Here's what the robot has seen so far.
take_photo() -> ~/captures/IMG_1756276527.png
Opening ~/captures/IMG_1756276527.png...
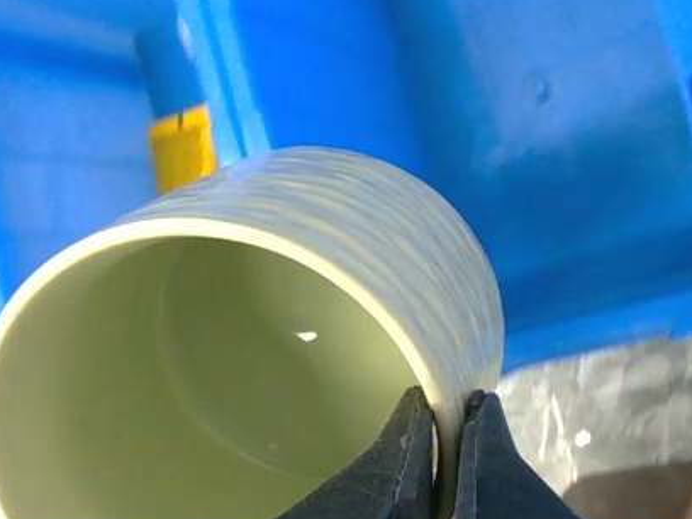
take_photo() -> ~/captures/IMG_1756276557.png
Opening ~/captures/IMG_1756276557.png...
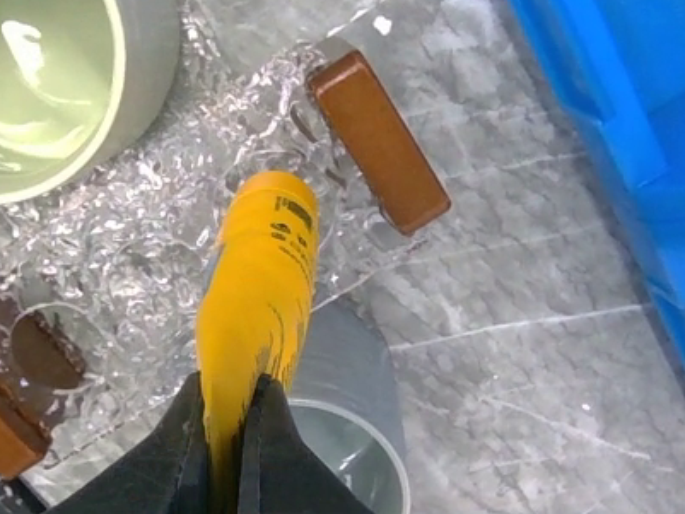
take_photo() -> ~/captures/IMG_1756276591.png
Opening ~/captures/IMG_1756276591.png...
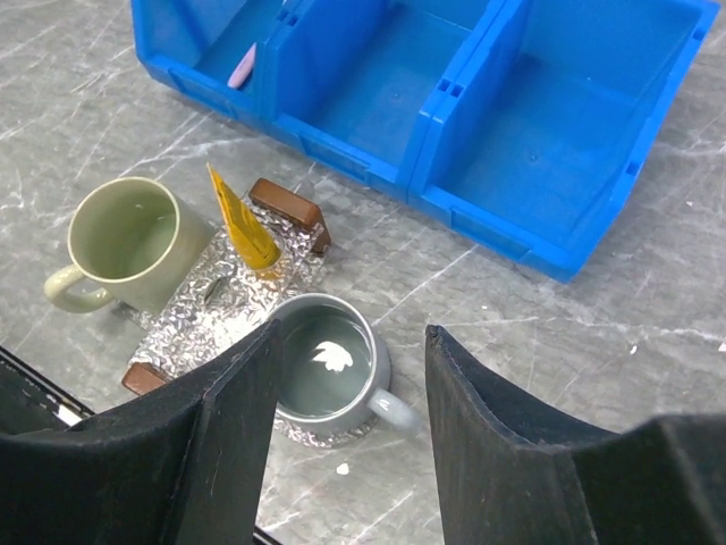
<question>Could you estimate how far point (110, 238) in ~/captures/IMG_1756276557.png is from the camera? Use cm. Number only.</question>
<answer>24.4</answer>
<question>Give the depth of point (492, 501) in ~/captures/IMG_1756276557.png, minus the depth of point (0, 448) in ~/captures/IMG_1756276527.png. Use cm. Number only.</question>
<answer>22.8</answer>
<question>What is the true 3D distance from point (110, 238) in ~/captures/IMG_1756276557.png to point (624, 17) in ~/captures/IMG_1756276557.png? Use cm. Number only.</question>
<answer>21.2</answer>
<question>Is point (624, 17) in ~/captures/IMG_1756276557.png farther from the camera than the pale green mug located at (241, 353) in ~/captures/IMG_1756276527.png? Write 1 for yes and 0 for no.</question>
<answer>1</answer>
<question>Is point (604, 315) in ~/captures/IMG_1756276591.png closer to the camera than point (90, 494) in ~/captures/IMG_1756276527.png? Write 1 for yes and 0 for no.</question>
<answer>0</answer>
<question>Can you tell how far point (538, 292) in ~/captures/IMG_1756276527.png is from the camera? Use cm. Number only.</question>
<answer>31.9</answer>
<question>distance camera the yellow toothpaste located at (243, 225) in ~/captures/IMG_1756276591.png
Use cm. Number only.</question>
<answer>33.4</answer>
